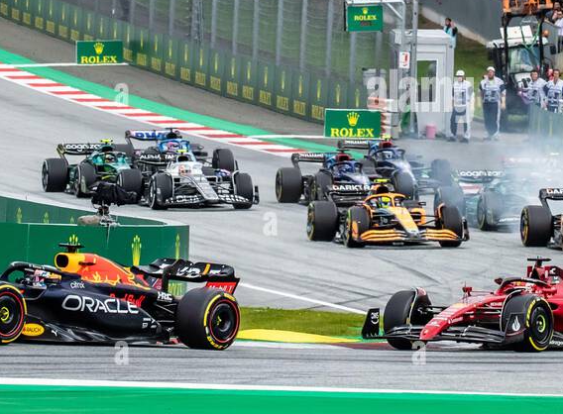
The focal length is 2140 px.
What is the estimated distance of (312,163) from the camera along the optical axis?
39383mm

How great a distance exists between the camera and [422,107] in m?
43.6

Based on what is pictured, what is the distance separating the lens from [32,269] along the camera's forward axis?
64.6ft

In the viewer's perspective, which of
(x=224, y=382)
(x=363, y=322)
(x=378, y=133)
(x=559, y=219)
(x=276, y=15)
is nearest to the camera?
(x=224, y=382)

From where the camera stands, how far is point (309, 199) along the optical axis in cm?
3265

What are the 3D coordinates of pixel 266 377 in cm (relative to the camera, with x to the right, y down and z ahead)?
(-13, 142, 1789)

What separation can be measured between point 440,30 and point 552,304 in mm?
26670

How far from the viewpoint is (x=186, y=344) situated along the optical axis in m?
19.9

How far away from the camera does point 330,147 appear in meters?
42.8

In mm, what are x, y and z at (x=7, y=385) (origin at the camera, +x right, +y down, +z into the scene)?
(-2103, 1374, 16704)

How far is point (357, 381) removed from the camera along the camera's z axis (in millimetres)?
17876

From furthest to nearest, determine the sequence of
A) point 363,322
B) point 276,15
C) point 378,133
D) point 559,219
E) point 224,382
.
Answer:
point 276,15, point 378,133, point 559,219, point 363,322, point 224,382

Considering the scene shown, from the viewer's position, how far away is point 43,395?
53.2 ft

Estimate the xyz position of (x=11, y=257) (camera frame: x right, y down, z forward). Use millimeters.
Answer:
(-2869, 530, 23072)

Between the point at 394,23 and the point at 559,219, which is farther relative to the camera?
the point at 394,23

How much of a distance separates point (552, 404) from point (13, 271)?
18.1 feet

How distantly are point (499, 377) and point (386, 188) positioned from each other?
13.3 meters

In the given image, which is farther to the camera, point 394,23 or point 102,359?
point 394,23

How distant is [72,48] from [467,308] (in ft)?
103

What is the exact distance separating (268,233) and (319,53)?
49.1 feet

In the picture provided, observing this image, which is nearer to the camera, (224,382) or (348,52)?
(224,382)

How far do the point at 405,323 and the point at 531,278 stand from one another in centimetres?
138

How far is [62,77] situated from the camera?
159ft
